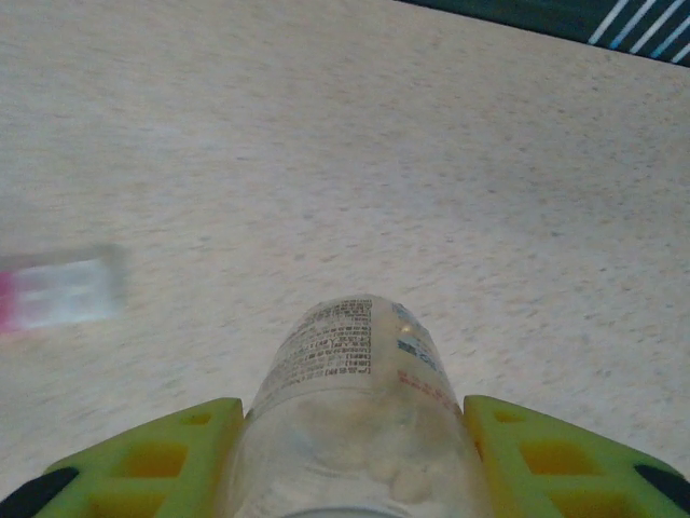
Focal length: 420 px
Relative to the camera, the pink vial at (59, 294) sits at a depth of 29.8 cm.
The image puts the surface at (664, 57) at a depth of 36.5 cm.
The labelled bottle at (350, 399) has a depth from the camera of 7.3 cm.
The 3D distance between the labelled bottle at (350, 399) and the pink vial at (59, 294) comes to 30.5 cm.
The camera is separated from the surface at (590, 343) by 30.4 cm.
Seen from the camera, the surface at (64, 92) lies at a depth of 33.7 cm.
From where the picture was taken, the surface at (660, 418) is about 29.3 cm away.
